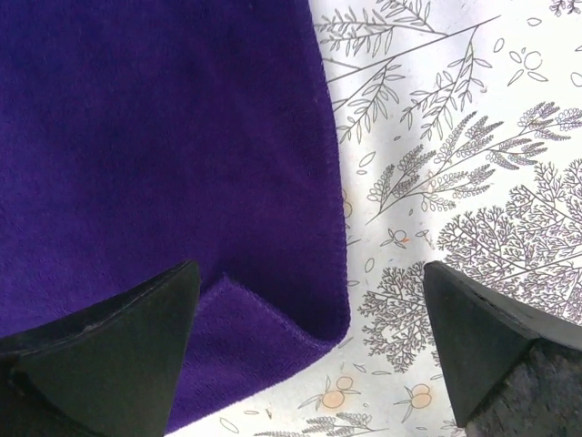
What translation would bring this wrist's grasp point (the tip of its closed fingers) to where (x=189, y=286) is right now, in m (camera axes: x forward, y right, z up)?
(-0.010, -0.043, -0.004)

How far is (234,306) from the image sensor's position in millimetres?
173

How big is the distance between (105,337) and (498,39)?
185mm

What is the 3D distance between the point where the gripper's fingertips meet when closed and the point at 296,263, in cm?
3.3

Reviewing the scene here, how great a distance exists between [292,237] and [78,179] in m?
0.093

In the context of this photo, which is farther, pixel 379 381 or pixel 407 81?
pixel 379 381

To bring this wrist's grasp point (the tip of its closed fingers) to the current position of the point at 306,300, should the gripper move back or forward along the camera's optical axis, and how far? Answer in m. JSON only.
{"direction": "forward", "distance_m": 0.036}

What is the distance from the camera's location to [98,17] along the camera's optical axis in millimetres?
158

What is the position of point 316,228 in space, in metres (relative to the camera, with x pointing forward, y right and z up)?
(0.177, 0.011, -0.005)

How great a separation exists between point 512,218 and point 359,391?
0.384 feet

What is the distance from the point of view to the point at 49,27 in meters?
0.158

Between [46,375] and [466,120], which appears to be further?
[466,120]

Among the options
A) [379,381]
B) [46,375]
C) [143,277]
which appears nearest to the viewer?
[46,375]

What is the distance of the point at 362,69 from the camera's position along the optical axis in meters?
0.168

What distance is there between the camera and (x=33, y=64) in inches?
6.31

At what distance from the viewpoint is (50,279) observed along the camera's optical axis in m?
0.179

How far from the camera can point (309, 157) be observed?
0.553 ft

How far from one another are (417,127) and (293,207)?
0.066 m

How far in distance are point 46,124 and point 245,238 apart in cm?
9.3

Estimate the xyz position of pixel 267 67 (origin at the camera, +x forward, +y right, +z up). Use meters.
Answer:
(0.161, -0.009, 0.061)

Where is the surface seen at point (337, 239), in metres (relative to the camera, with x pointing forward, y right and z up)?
(0.178, 0.021, -0.010)

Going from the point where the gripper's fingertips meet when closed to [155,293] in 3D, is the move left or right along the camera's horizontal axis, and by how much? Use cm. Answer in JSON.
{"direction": "left", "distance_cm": 4.5}

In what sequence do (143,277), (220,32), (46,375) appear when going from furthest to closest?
(143,277) > (220,32) > (46,375)

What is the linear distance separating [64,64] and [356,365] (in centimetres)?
18.8

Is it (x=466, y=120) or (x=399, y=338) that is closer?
(x=466, y=120)

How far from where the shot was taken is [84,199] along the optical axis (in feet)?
0.561

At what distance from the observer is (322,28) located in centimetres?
16.4
